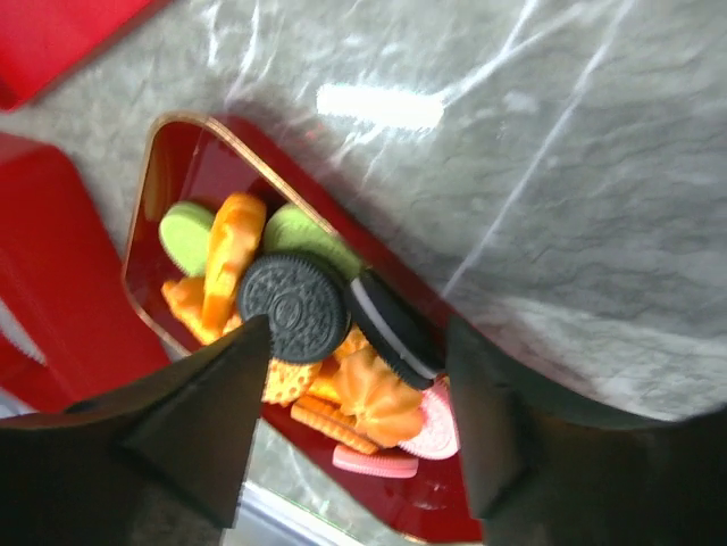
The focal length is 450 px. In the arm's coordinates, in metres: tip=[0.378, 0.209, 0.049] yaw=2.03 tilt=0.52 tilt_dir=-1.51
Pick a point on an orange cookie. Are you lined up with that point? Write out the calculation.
Orange cookie: at (235, 233)
Going straight down, the gripper lands at: (356, 325)
Error right in the image ≈ -0.055 m
Error up in the image ≈ 0.016 m
Image right, in the arm's axes = (cos(yaw), sin(yaw)) = (cos(2.03), sin(2.03)) = (-0.443, 0.896)
Image up, in the arm's axes = (-sin(yaw), cos(yaw)) = (-0.896, -0.443)
Move = error right * image right + error up * image up = -0.055 * (-0.443, 0.896) + 0.016 * (-0.896, -0.443) = (0.010, -0.056) m
Goal = tip + move = (0.378, 0.209) + (0.010, -0.056) = (0.388, 0.153) m
Distance to move = sqrt(0.010^2 + (-0.056)^2) = 0.057 m
Lined up (within 0.02 m)? 0.057 >= 0.02, so no
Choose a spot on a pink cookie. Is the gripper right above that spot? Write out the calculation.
Pink cookie: at (384, 465)
Going straight down, the gripper lands at: (356, 325)
Error right in the image ≈ 0.008 m
Error up in the image ≈ -0.102 m
Image right, in the arm's axes = (cos(yaw), sin(yaw)) = (cos(2.03), sin(2.03)) = (-0.443, 0.896)
Image up, in the arm's axes = (-sin(yaw), cos(yaw)) = (-0.896, -0.443)
Move = error right * image right + error up * image up = 0.008 * (-0.443, 0.896) + (-0.102) * (-0.896, -0.443) = (0.088, 0.052) m
Goal = tip + move = (0.378, 0.209) + (0.088, 0.052) = (0.466, 0.261) m
Distance to move = sqrt(0.088^2 + 0.052^2) = 0.102 m
Lined up (within 0.02 m)? 0.102 >= 0.02, so no
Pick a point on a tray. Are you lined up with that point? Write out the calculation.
Tray: at (202, 158)
Going straight down, the gripper lands at: (356, 325)
Error right in the image ≈ -0.091 m
Error up in the image ≈ 0.027 m
Image right, in the arm's axes = (cos(yaw), sin(yaw)) = (cos(2.03), sin(2.03)) = (-0.443, 0.896)
Image up, in the arm's axes = (-sin(yaw), cos(yaw)) = (-0.896, -0.443)
Move = error right * image right + error up * image up = -0.091 * (-0.443, 0.896) + 0.027 * (-0.896, -0.443) = (0.016, -0.093) m
Goal = tip + move = (0.378, 0.209) + (0.016, -0.093) = (0.394, 0.116) m
Distance to move = sqrt(0.016^2 + (-0.093)^2) = 0.094 m
Lined up (within 0.02 m)? 0.094 >= 0.02, so no
